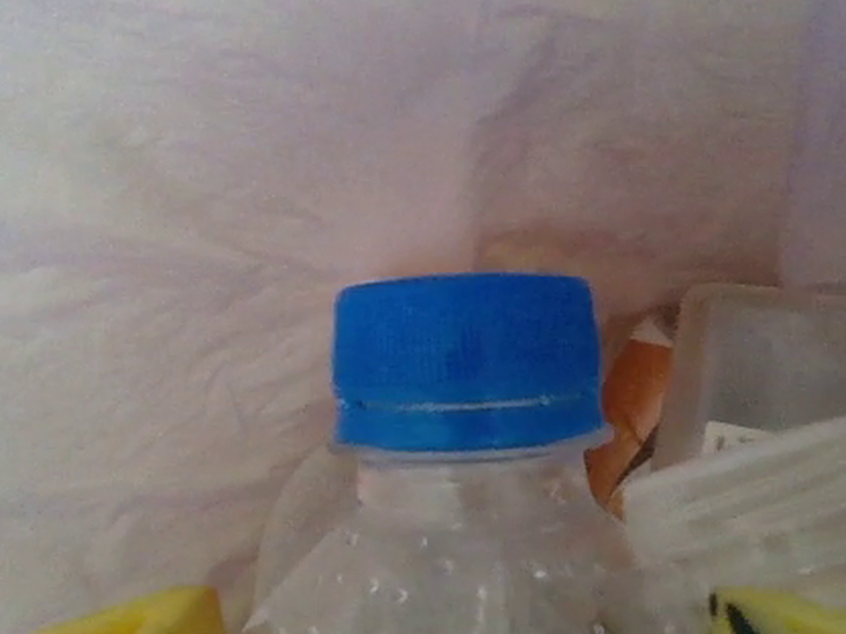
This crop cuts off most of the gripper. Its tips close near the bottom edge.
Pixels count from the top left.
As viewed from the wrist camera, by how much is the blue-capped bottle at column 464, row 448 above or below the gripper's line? Jog 0.9 inches up.
